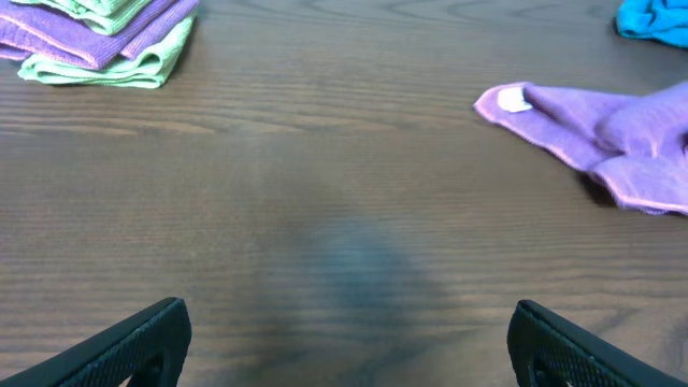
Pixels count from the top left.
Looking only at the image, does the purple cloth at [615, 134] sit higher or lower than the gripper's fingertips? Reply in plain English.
In the image, the purple cloth at [615, 134] appears higher than the gripper's fingertips.
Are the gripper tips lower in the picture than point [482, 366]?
No.
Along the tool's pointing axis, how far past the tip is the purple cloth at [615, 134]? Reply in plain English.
I'd say 23.4 centimeters.
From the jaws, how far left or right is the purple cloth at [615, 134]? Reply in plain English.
Approximately 24.3 centimeters right.
